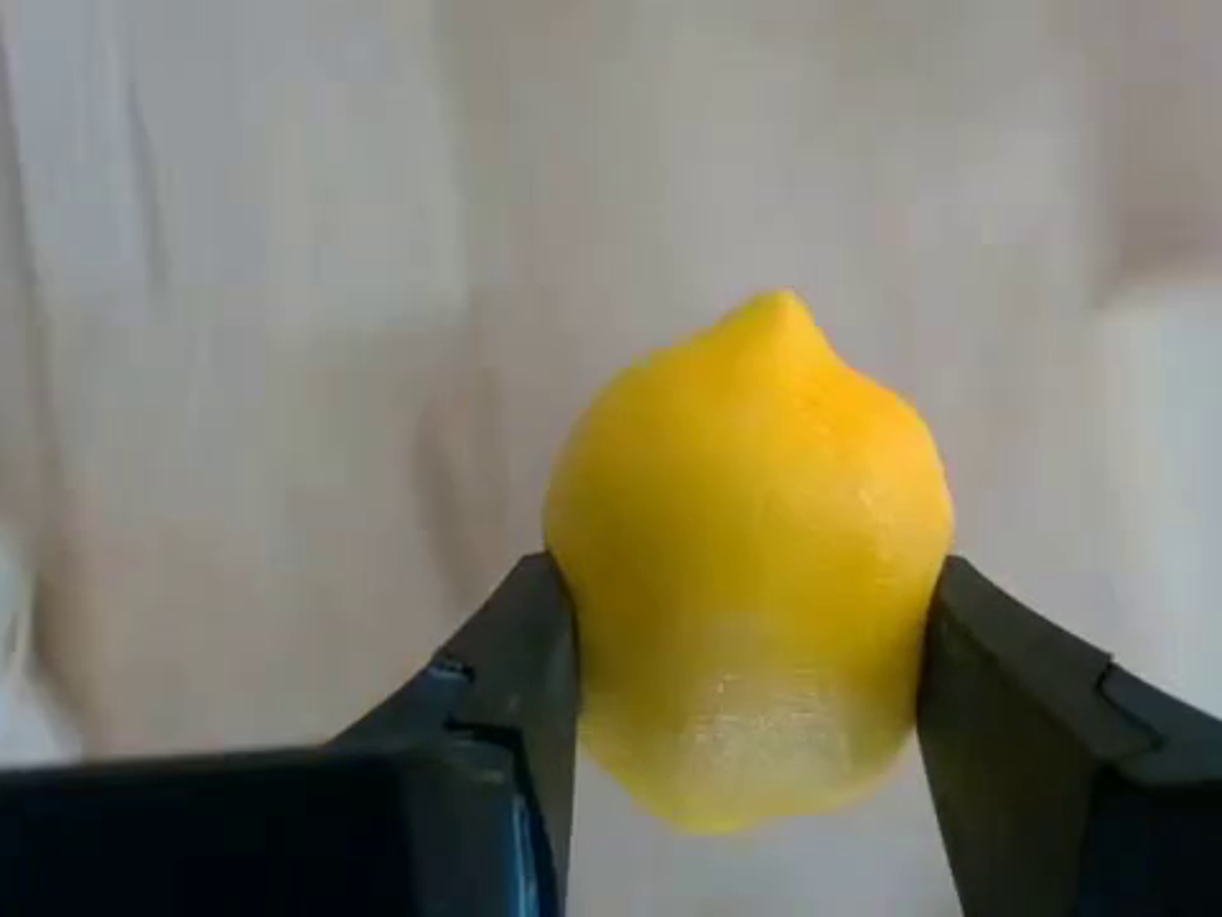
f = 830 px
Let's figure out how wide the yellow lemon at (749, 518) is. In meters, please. 0.043
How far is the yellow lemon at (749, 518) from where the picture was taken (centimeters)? 8.7
